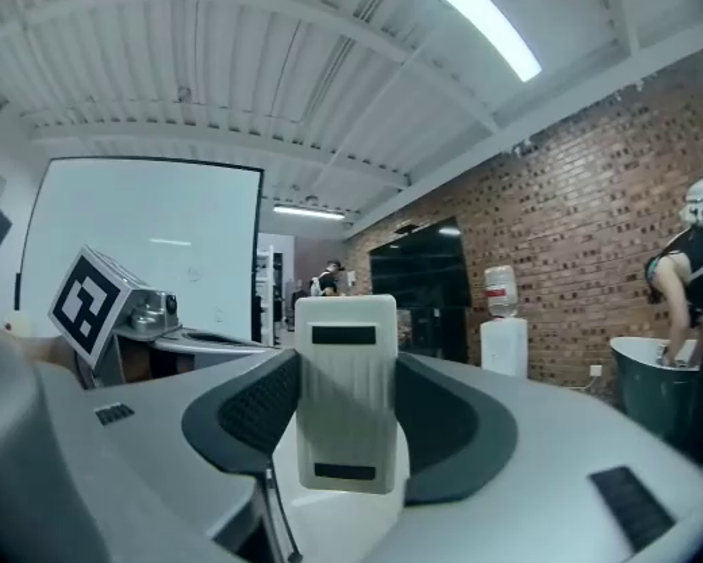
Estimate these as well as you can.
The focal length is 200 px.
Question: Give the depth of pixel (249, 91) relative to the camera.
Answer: 4 ft

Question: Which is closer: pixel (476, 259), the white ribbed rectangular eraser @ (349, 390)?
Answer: The white ribbed rectangular eraser @ (349, 390)

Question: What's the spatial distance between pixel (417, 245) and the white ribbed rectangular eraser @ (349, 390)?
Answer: 6 ft

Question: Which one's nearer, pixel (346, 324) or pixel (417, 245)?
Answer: Pixel (346, 324)

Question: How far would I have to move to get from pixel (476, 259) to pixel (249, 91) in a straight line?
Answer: 8 ft

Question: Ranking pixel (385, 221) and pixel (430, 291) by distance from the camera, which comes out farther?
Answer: Pixel (385, 221)

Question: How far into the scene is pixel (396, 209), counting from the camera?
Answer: 9 ft

